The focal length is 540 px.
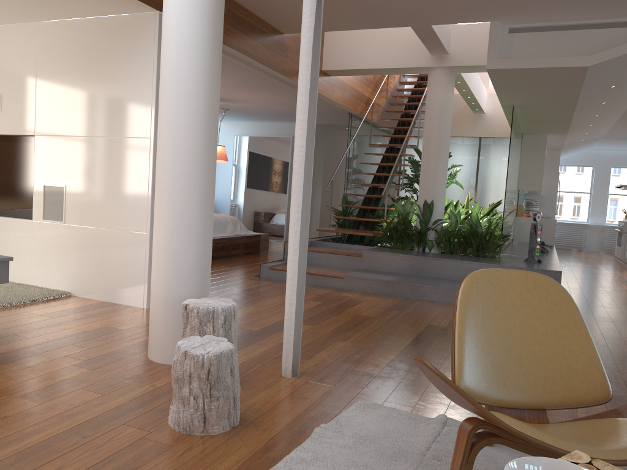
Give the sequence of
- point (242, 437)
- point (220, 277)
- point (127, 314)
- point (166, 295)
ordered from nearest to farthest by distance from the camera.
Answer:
point (242, 437) < point (166, 295) < point (127, 314) < point (220, 277)

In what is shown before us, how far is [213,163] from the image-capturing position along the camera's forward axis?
301 centimetres

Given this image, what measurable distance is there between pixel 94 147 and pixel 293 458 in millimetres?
3302

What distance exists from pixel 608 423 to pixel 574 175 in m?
13.8

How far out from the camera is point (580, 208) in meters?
13.9

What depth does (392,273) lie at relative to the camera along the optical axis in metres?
6.04

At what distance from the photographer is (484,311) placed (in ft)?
6.58

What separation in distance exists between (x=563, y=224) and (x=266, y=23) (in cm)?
1106

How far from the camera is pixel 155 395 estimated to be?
2521 millimetres

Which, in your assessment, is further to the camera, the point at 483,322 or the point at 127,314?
the point at 127,314

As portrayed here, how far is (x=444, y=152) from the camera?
21.4 ft

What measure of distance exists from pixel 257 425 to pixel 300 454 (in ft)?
0.98

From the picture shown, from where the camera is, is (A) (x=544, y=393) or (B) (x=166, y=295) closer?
(A) (x=544, y=393)

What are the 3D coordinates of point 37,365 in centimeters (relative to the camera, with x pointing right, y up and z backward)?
(-143, -68, -282)

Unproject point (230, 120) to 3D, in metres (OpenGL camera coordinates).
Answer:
(-1.68, 2.32, -11.01)

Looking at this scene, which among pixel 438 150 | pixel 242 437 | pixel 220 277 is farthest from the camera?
pixel 438 150

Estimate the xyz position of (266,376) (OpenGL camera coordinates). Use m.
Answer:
(-0.25, -0.75, -2.88)

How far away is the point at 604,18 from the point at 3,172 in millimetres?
5547

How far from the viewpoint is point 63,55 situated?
4473 mm

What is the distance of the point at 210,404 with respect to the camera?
215 centimetres

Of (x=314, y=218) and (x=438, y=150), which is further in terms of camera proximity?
(x=314, y=218)

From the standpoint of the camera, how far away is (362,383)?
2867 mm

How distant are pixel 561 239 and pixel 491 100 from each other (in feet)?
18.1
